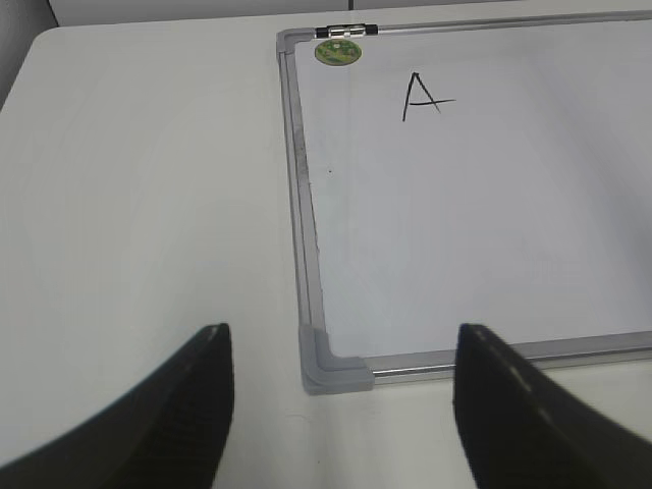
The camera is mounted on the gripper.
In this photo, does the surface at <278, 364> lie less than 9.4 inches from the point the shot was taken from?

no

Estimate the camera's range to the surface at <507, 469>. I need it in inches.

around 3.5 inches

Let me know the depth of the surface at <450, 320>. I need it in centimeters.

around 37.4 centimeters

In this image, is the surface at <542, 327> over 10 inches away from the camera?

yes

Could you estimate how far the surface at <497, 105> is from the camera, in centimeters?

around 53.4 centimeters

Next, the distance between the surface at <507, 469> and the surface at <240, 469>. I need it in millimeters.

around 262 millimeters

